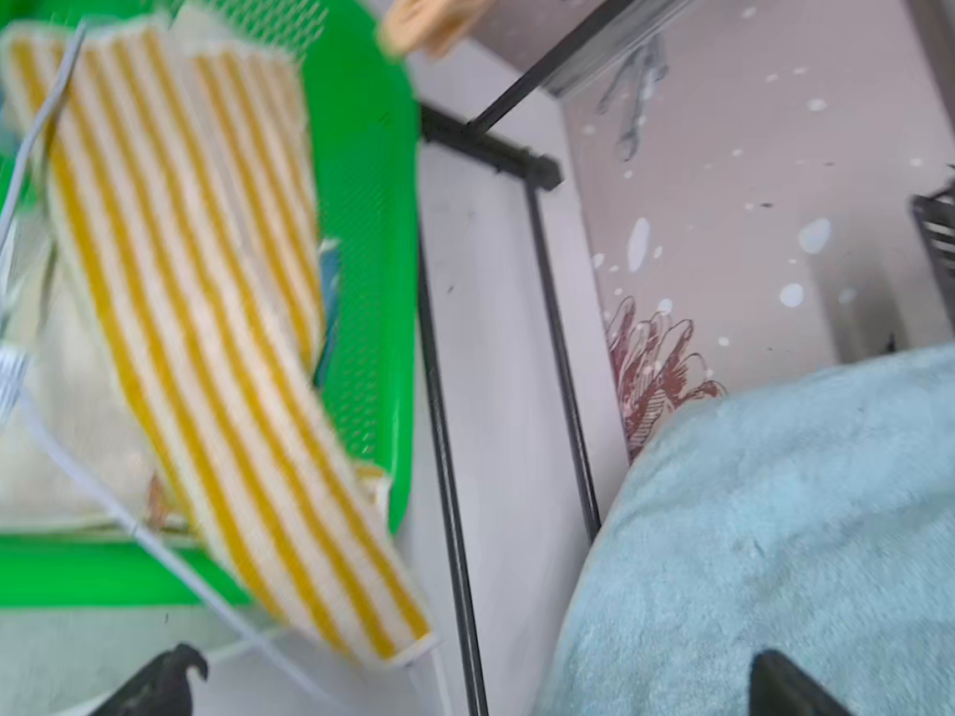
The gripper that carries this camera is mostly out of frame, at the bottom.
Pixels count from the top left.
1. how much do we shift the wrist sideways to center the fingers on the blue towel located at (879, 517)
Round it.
The lateral move that lines the hand up with the blue towel located at (879, 517) is 24 centimeters right.
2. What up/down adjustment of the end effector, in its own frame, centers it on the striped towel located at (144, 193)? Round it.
For the arm to point straight at the striped towel located at (144, 193), its up/down shift in the end effector's frame is 3 centimeters up.
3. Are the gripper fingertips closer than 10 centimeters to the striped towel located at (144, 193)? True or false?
false
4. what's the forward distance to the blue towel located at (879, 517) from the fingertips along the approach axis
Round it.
Counting only the direction the gripper points, the blue towel located at (879, 517) is ahead of the jaw tips by 20 centimeters.
